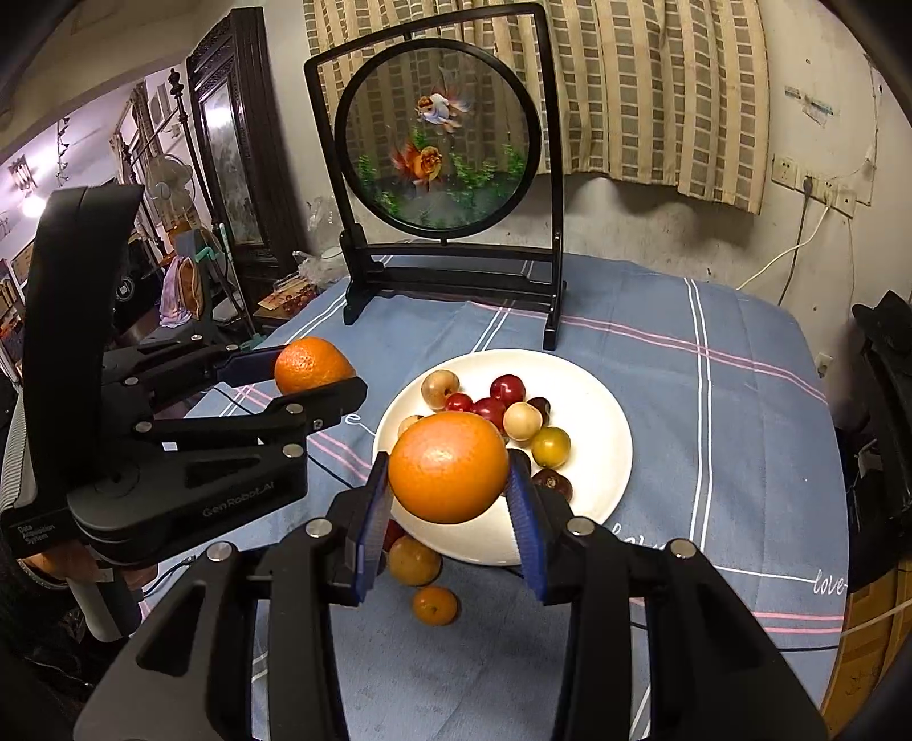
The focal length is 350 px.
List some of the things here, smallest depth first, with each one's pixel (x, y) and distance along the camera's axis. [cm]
beige round fruit: [411, 562]; 25.7 cm
brown round fruit: [547, 477]; 29.9 cm
white plate: [598, 468]; 30.9 cm
brown round fruit: [550, 447]; 31.1 cm
beige round fruit: [522, 420]; 32.6 cm
beige round fruit: [439, 385]; 38.3 cm
black framed goldfish screen: [428, 139]; 39.5 cm
clear plastic bag: [323, 269]; 125.8 cm

